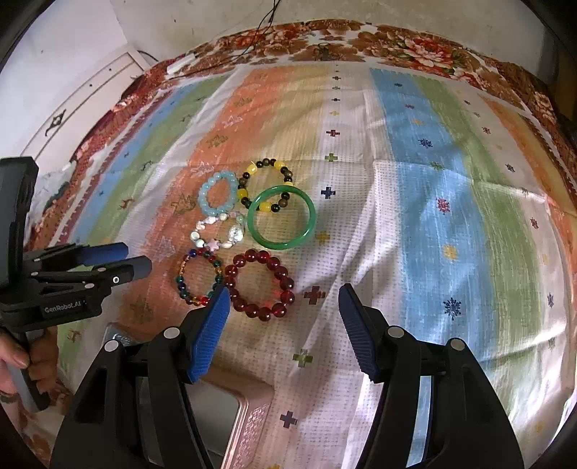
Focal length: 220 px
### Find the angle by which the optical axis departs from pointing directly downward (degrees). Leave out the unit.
30

